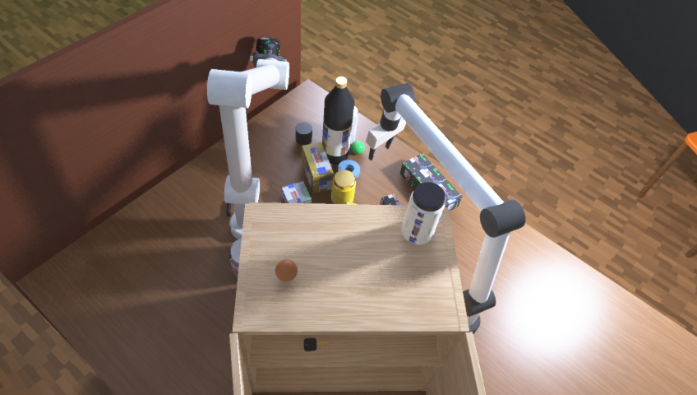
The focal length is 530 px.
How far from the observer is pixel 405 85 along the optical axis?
1334mm

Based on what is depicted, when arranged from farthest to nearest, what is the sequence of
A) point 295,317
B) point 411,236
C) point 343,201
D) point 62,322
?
point 343,201, point 62,322, point 411,236, point 295,317

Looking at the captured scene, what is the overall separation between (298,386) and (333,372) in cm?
8.9

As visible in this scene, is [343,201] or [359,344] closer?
[359,344]

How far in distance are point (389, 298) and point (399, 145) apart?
2.740 ft

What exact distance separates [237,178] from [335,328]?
1.650 feet

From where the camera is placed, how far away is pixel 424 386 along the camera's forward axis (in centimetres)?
126.4

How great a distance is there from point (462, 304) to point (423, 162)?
0.707 metres

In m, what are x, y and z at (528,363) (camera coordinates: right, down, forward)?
(0.459, 0.423, 1.352)

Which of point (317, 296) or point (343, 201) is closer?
point (317, 296)

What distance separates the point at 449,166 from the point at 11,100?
0.953m

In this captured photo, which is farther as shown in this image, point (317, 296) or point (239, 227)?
point (239, 227)

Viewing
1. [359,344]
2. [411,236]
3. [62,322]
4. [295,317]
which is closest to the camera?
[295,317]

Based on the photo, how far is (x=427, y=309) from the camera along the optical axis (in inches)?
39.59

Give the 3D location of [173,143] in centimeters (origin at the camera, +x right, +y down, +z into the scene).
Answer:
(-53.5, -16.5, 161.8)

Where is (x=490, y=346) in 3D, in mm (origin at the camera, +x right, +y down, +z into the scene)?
(367, 387, 1370)

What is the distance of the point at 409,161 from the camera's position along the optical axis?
164.5 centimetres

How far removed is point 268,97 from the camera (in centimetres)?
187.1

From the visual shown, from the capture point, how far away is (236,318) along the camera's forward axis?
0.965 m

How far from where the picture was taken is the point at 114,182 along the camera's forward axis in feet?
4.968

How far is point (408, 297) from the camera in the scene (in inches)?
40.01

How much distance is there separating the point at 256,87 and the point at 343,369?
27.62 inches

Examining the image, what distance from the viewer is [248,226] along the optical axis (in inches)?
42.56
